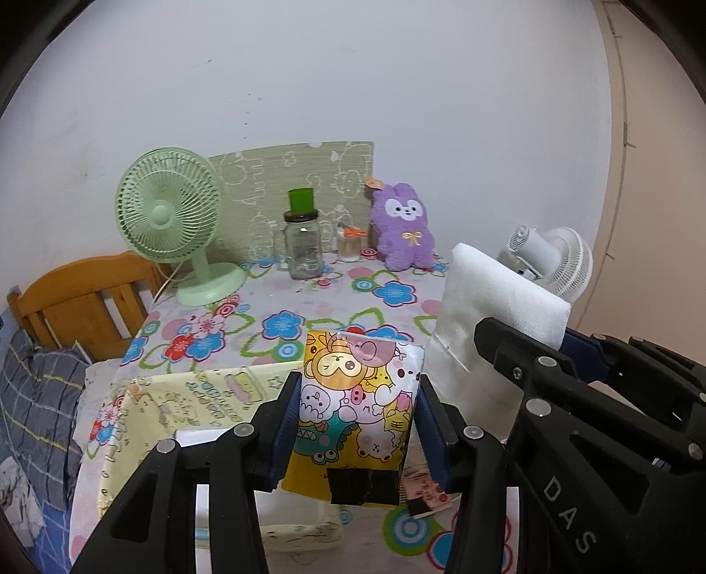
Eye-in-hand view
Report the depth value at the spot at pixel 342,242.
(A) 119.0 centimeters (B) 32.3 centimeters (C) 62.0 centimeters (D) 228.4 centimeters
Answer: C
Report the depth value at the spot at pixel 285,326.
(A) 44.3 centimeters (B) 79.4 centimeters (C) 254.4 centimeters (D) 142.1 centimeters
Answer: A
Report the depth value at the spot at pixel 471,330.
(A) 12.8 centimeters (B) 6.5 centimeters
Answer: A
